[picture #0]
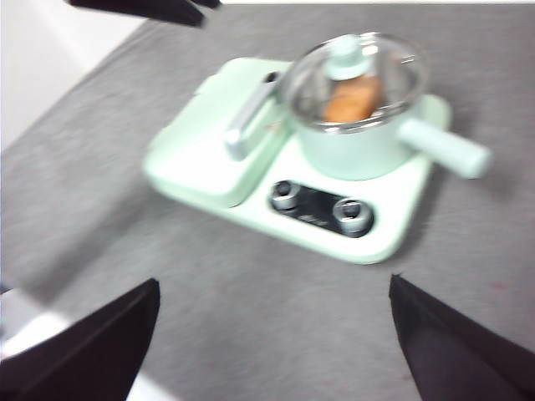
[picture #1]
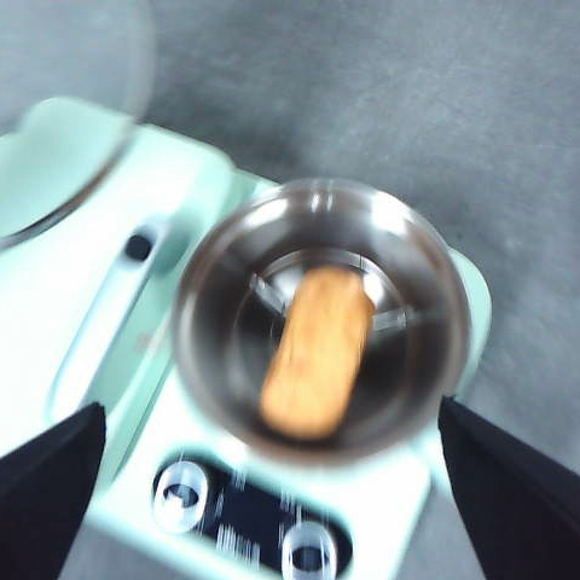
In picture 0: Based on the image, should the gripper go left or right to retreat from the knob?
left
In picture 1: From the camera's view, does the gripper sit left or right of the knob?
right
